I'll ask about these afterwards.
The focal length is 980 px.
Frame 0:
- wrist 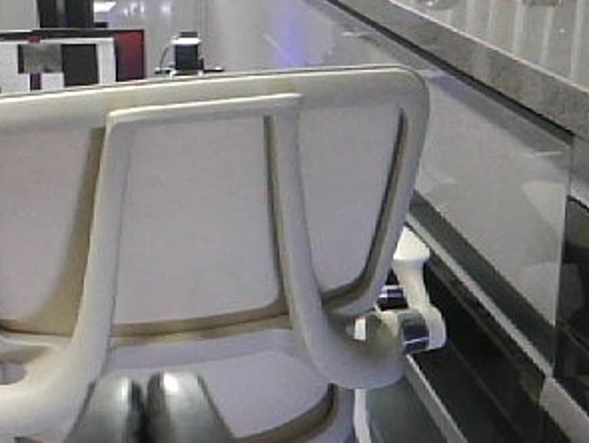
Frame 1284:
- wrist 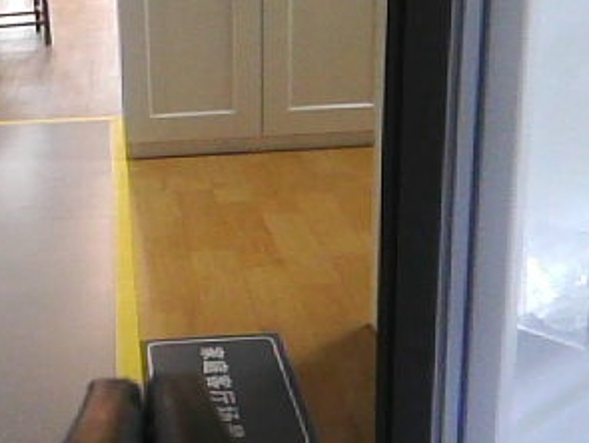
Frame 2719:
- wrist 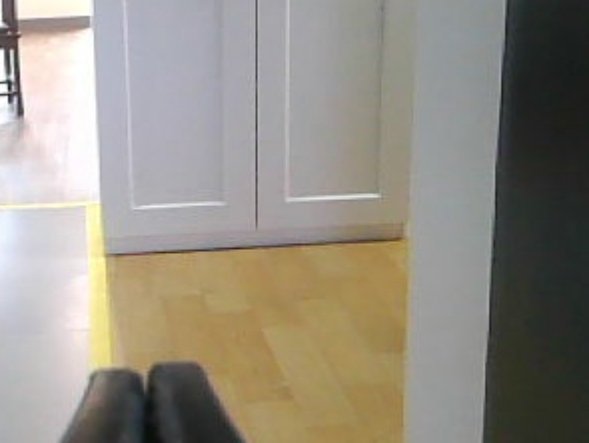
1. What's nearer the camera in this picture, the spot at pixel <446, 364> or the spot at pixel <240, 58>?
spot at pixel <446, 364>
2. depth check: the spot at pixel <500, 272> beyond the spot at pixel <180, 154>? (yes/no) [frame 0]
yes
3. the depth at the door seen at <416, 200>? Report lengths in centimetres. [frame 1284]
73
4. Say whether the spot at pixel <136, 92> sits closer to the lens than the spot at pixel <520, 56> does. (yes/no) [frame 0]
yes
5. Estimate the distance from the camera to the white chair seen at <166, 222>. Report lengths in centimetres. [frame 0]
82
